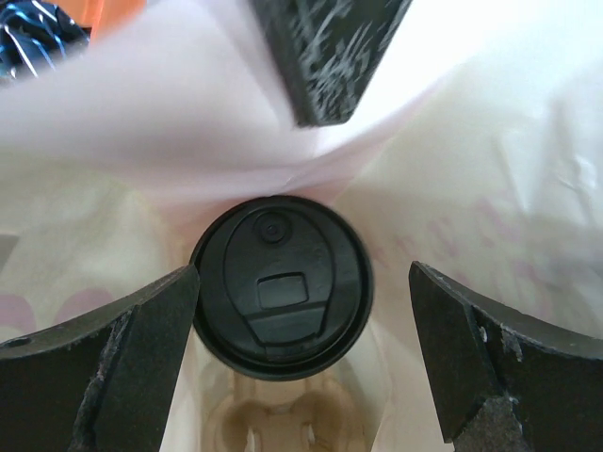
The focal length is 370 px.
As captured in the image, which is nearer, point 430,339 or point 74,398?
point 74,398

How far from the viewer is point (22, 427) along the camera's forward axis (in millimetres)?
61

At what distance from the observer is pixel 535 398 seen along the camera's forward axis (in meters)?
0.07

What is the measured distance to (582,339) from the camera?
77 mm

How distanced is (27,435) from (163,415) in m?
0.06

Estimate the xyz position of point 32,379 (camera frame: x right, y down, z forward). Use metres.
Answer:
(-0.045, 0.025, 0.060)

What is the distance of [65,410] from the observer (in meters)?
0.07

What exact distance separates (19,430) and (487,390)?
94 millimetres

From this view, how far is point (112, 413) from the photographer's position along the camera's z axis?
85 mm

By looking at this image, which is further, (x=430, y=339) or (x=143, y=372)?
(x=430, y=339)

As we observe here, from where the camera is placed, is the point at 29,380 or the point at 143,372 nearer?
the point at 29,380

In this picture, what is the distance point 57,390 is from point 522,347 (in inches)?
3.50

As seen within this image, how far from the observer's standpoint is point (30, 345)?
0.238ft

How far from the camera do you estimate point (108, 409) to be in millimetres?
83

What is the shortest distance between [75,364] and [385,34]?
0.280ft

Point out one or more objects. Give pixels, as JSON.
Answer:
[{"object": "takeout coffee", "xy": [280, 285]}]

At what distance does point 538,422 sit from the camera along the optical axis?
0.07 meters

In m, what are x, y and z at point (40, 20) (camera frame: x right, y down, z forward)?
(-0.259, -0.202, 0.356)
